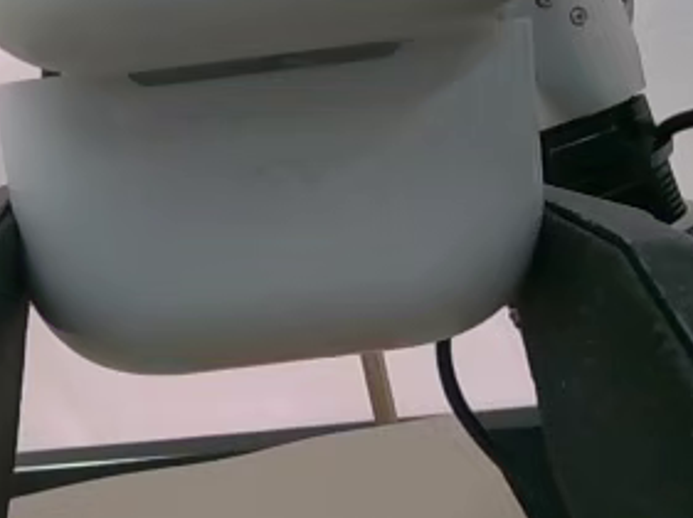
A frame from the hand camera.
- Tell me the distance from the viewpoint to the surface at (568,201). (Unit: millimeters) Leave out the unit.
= 96
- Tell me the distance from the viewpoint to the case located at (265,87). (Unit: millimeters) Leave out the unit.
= 83
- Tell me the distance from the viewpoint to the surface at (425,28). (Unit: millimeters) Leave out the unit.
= 82
